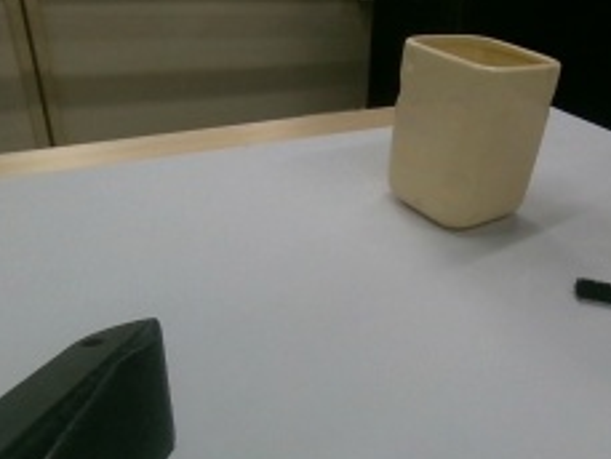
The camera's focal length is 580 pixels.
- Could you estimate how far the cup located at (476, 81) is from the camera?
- Close to 33.8 centimeters.
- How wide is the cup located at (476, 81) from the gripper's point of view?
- I'd put it at 9.9 centimeters.
